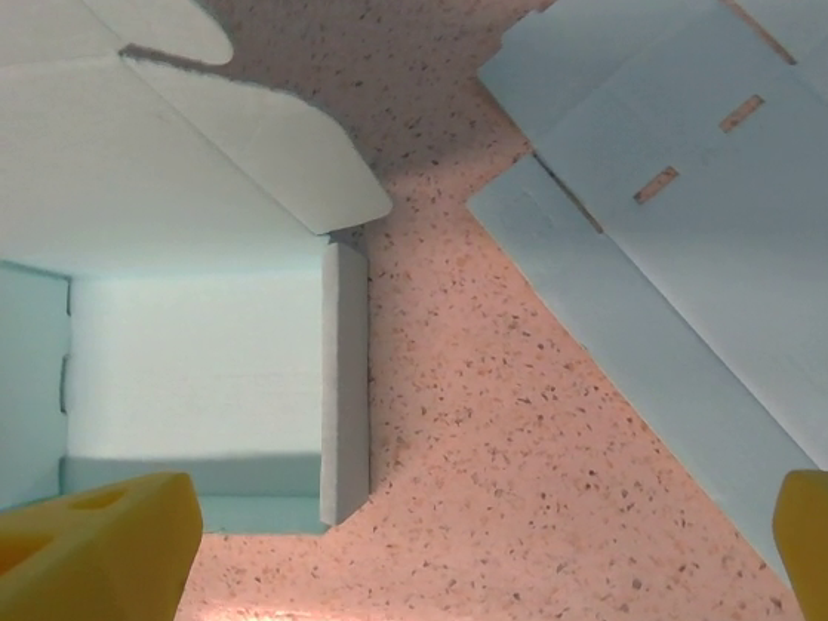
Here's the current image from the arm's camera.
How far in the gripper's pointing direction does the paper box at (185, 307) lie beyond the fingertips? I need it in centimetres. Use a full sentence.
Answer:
The forward offset of the paper box at (185, 307) from the gripper's fingertips along the gripper's pointing direction is 16.1 centimeters.
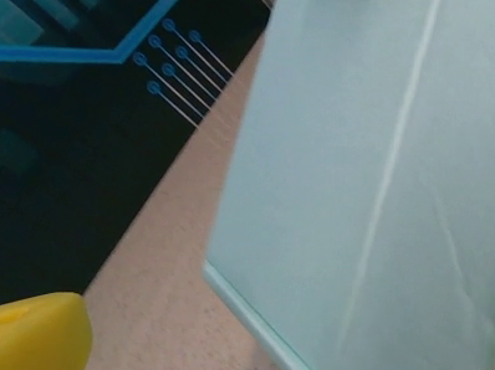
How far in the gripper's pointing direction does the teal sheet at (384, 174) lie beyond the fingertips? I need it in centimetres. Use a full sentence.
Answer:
The forward offset of the teal sheet from the gripper's fingertips along the gripper's pointing direction is 4.4 centimeters.
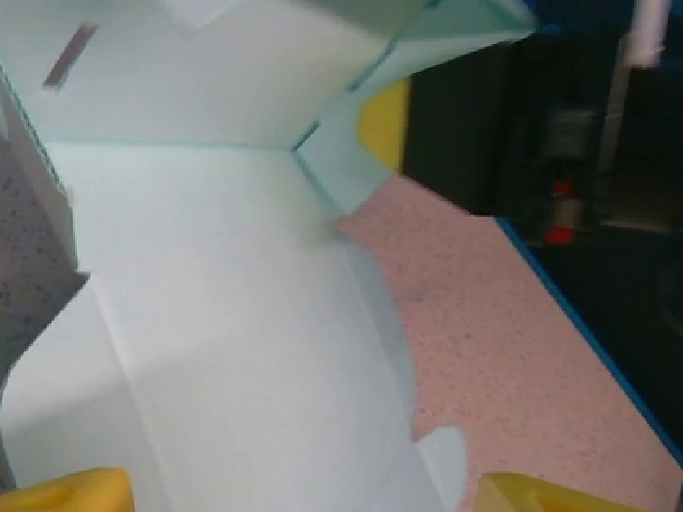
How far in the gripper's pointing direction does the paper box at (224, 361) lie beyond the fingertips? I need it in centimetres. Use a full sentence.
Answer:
The forward offset of the paper box from the gripper's fingertips along the gripper's pointing direction is 9.1 centimeters.
